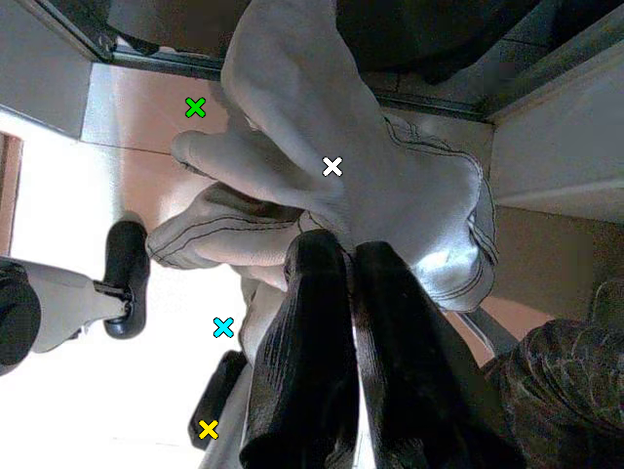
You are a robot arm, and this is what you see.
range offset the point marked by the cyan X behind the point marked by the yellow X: 0.35 m
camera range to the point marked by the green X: 0.65 m
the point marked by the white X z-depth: 0.13 m
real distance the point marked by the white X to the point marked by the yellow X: 0.27 m
